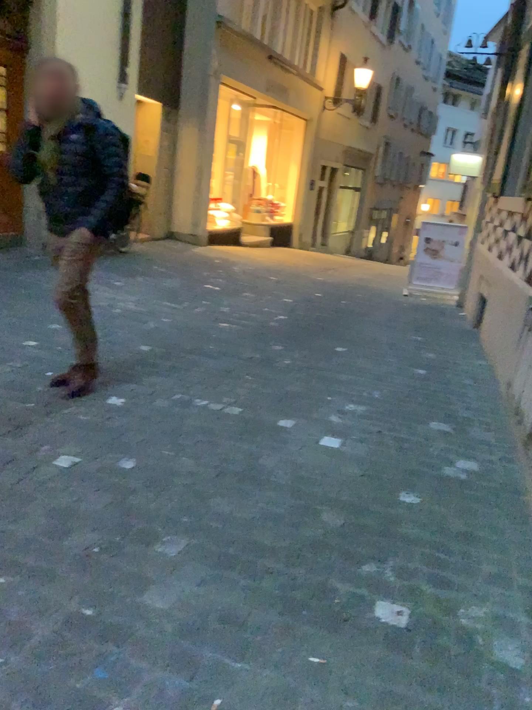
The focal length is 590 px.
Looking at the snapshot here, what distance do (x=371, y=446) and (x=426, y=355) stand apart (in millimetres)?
2026

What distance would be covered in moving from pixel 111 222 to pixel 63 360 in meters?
1.06

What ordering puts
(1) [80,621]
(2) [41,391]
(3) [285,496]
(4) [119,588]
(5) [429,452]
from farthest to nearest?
(2) [41,391]
(5) [429,452]
(3) [285,496]
(4) [119,588]
(1) [80,621]

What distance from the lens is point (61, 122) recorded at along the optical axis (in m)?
2.93

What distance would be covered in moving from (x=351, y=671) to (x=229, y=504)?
2.86 ft

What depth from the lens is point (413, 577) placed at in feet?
6.50

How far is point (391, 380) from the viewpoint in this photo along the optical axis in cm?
401

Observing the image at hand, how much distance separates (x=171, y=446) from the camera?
9.06 ft

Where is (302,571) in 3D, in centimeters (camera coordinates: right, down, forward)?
(12, 74, 196)

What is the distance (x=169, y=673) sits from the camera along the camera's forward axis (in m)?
1.51

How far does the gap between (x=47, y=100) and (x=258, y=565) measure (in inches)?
94.1

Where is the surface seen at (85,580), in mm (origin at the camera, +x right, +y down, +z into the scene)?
(-555, 720, 1827)

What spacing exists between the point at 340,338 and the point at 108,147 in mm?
2613

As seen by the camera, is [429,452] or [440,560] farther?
[429,452]

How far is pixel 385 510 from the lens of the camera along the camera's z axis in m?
2.38

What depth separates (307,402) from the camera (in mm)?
3463

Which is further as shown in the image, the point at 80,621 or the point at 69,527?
the point at 69,527

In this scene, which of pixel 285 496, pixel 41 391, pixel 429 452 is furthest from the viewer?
pixel 41 391

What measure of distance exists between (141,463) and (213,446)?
0.37 metres

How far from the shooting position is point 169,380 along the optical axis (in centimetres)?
359

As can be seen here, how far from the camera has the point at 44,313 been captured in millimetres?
4664

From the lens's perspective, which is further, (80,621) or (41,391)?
(41,391)

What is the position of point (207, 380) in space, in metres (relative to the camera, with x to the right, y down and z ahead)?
(-0.35, 0.20, 3.66)
